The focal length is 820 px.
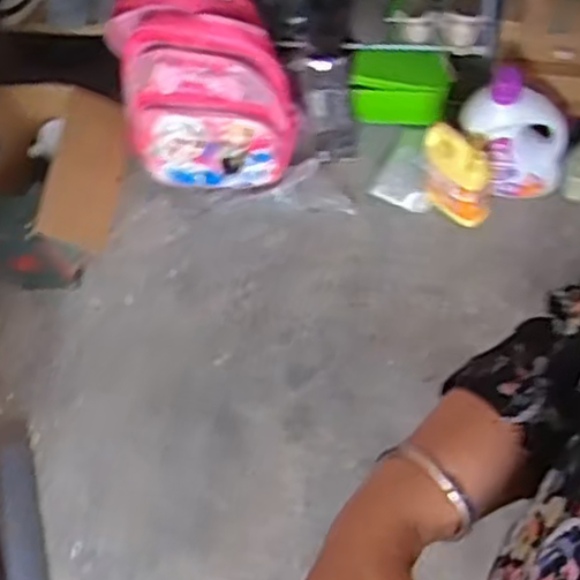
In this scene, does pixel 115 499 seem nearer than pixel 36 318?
Yes

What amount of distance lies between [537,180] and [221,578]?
1.051 meters

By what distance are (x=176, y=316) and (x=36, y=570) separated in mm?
539

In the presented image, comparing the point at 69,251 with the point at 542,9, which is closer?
the point at 542,9

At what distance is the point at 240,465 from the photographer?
1.611 m

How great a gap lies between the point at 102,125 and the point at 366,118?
0.607 metres

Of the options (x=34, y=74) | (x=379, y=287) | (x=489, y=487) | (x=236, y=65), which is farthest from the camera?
(x=34, y=74)

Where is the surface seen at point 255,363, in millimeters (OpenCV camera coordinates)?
(-70, 152, 1710)

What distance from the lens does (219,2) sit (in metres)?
1.538

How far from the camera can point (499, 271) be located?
178.7 cm

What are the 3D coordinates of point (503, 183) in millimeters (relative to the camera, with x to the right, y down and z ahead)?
(460, -229, 1744)

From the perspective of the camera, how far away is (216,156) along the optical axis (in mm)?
1752

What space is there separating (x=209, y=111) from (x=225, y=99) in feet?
0.132

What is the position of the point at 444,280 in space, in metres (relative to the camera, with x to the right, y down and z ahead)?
(0.334, -0.020, 1.757)

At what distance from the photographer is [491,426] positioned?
0.437m

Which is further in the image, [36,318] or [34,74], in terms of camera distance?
[34,74]

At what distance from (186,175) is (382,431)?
0.709 meters

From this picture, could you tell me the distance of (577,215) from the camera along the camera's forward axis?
178.3 centimetres

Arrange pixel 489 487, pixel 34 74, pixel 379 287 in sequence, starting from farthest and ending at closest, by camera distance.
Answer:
pixel 34 74, pixel 379 287, pixel 489 487

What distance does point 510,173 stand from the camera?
1726 millimetres

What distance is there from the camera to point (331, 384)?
1700 millimetres

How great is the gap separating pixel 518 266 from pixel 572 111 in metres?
0.353

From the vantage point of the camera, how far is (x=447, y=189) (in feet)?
5.684
